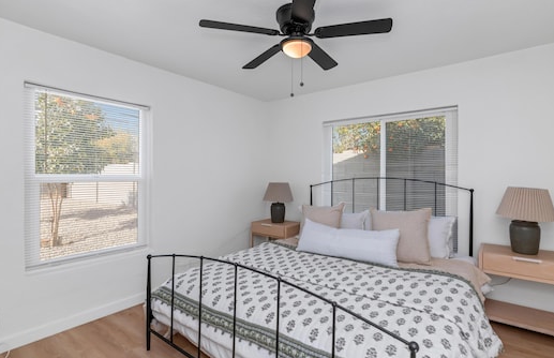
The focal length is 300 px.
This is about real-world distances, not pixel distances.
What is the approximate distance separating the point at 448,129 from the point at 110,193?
3.50 m

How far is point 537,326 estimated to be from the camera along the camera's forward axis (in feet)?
7.21

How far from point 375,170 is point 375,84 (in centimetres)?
102

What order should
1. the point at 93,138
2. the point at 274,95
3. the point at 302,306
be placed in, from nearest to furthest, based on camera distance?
the point at 302,306 → the point at 93,138 → the point at 274,95

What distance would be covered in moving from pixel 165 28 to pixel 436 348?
2.73 meters

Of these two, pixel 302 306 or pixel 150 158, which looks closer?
pixel 302 306

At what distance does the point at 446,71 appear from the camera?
2975 mm

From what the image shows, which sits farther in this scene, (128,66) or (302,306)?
(128,66)

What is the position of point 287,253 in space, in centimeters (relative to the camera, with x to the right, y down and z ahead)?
(11, 71, 281)

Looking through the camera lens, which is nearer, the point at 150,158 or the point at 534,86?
the point at 534,86

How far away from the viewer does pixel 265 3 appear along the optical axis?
6.59 feet

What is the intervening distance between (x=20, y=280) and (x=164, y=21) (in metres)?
2.28

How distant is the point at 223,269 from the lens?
7.67ft

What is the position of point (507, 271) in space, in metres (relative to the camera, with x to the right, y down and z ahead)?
(1.86, 0.75, 2.27)

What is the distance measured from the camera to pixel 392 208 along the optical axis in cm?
341

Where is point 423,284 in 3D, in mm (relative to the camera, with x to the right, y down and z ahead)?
(1010, 723, 1966)

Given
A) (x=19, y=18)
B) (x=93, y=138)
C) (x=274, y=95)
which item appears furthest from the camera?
(x=274, y=95)

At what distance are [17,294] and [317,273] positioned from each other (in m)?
2.32

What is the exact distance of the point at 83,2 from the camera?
2121 mm

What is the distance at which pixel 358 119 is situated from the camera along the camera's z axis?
3660mm

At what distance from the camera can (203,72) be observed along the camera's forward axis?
336 cm

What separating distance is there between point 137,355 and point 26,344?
3.12 feet

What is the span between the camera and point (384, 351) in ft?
4.16
